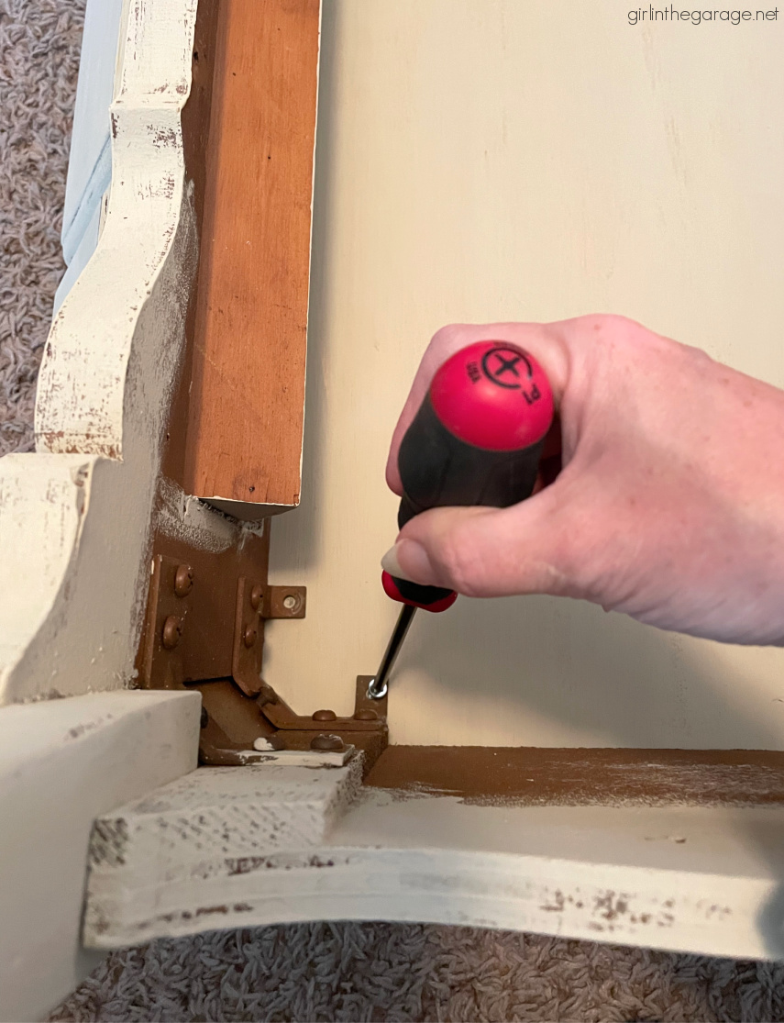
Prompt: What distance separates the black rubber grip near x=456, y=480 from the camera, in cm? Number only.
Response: 28.1

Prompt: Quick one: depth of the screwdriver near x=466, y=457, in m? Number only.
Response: 0.272

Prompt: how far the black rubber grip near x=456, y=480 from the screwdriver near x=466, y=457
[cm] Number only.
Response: 1.2

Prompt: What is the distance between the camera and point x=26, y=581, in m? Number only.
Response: 0.309

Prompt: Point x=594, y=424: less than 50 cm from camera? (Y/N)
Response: Y

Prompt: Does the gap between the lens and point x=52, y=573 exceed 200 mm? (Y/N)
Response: Y

